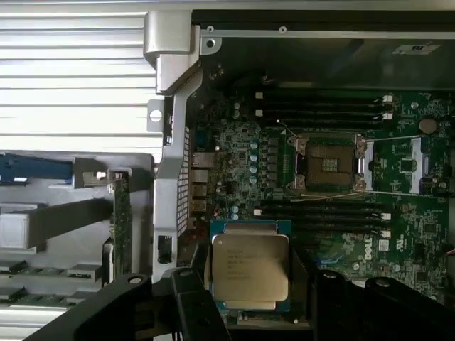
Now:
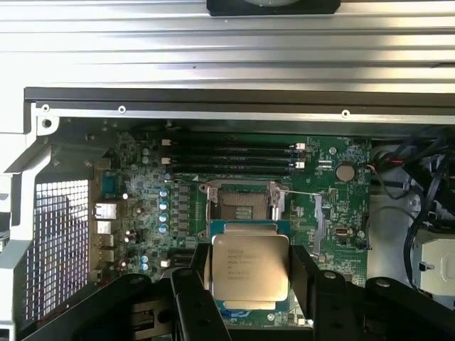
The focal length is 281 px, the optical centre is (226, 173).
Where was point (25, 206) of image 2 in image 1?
[177, 128]
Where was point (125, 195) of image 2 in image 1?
[217, 147]
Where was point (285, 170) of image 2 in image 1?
[369, 124]
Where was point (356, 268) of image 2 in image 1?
[438, 218]
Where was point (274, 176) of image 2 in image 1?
[359, 130]
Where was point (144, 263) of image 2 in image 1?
[235, 213]
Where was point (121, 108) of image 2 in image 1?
[282, 28]
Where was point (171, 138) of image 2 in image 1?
[263, 92]
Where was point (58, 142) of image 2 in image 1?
[204, 69]
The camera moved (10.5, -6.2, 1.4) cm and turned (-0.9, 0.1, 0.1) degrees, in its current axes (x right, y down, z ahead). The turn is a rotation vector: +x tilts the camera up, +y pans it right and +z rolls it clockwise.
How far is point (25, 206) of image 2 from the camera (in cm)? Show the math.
In image 1: (177, 128)
Lens distortion: small
Without the rotation = (177, 128) rotated by (0.9, -0.1, -0.1) degrees = (176, 124)
Parallax in x = 176 - 25 = 151 px
Pixels from centre = 176 - 226 = -50 px
Depth = (focal length * move right - pixels from centre * move ahead) / parallax = (281 * 10.5 - (-50) * 1.4) / 151 = (2950.5 - (-70)) / 151 = 3020.5 / 151 = 20.0 cm
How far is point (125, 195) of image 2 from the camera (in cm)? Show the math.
In image 1: (217, 147)
Lens distortion: small
Without the rotation = (217, 147) rotated by (0.9, -0.1, -0.1) degrees = (216, 143)
Parallax in x = 216 - 125 = 91 px
Pixels from centre = 216 - 226 = -10 px
Depth = (focal length * move right - pixels from centre * move ahead) / parallax = (281 * 10.5 - (-10) * 1.4) / 91 = (2950.5 - (-14)) / 91 = 2964.5 / 91 = 32.6 cm
